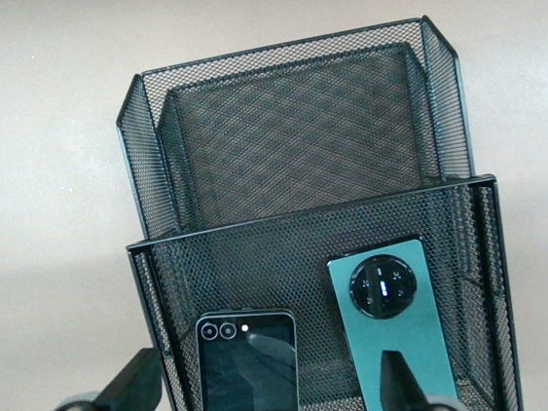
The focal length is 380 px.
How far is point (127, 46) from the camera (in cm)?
37.8
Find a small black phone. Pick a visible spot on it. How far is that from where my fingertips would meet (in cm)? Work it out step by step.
Where the fingertips would meet: pixel (274, 359), depth ≈ 16.4 cm
Small black phone: pixel (245, 347), depth ≈ 27.2 cm
Forward = object depth − fingertip depth = 27.2 − 16.4 = 10.8 cm
Right of the fingertips ≈ -2.8 cm
Down from the fingertips ≈ 3.0 cm
Total distance = √(forward² + right² + down²) = √(10.8² + (-2.8)² + 3.0²) = 11.6 cm
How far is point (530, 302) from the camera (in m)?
0.41
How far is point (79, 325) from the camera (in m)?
0.42
